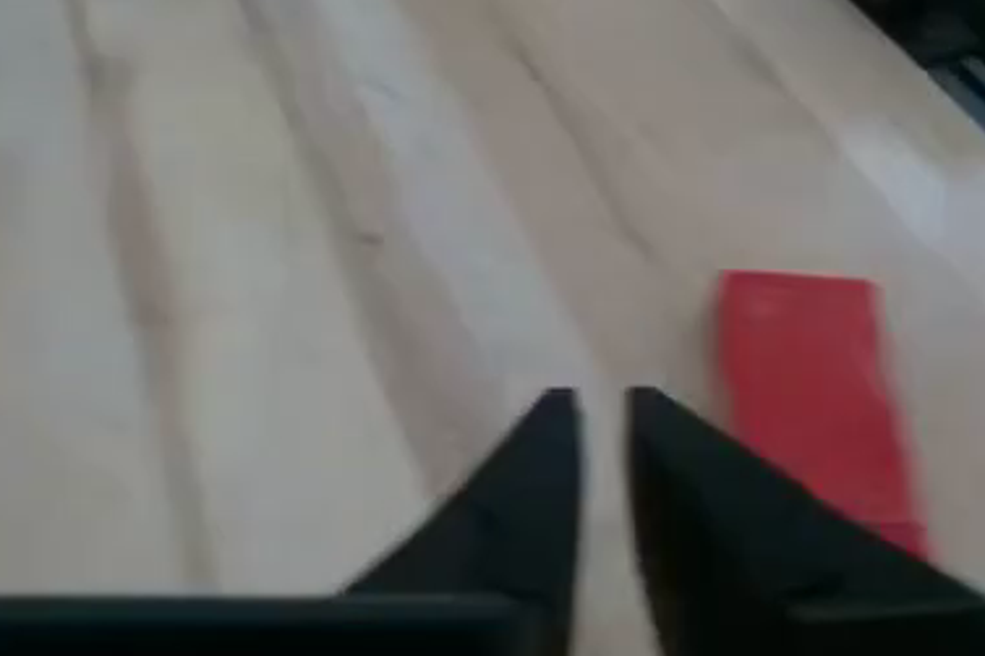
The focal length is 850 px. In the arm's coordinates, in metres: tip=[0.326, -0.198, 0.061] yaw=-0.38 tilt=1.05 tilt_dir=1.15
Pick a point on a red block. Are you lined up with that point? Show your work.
Red block: at (803, 364)
Where the gripper would land if lowered straight down: (548, 589)
Offset right in the image: about 0.052 m
Offset up in the image: about 0.041 m
Image right, in the arm's axes = (cos(yaw), sin(yaw)) = (cos(-0.38), sin(-0.38)) = (0.929, -0.371)
Image up, in the arm's axes = (-sin(yaw), cos(yaw)) = (0.371, 0.929)
Move = offset right * image right + offset up * image up = 0.052 * (0.929, -0.371) + 0.041 * (0.371, 0.929) = (0.064, 0.019) m
Target = tip + move = (0.326, -0.198) + (0.064, 0.019) = (0.390, -0.179) m
Length of the move = sqrt(0.064^2 + 0.019^2) = 0.067 m
Lined up (within 0.02 m)? 0.067 >= 0.02, so no
